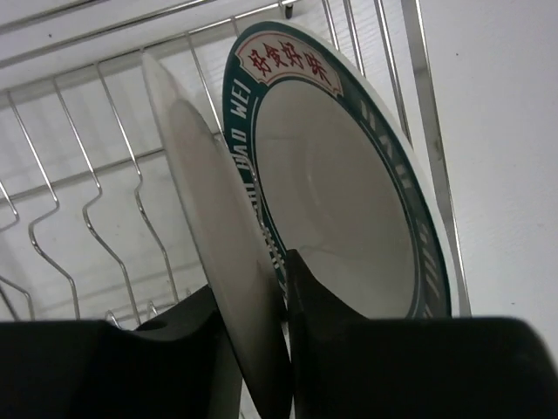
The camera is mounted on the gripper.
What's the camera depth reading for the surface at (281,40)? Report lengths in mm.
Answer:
~125 millimetres.
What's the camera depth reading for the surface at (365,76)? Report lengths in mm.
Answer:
~249 millimetres.
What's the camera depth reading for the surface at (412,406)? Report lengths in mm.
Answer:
~29 millimetres.
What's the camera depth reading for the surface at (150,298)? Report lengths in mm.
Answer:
~283 millimetres.
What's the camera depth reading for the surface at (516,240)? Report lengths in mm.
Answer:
~292 millimetres.
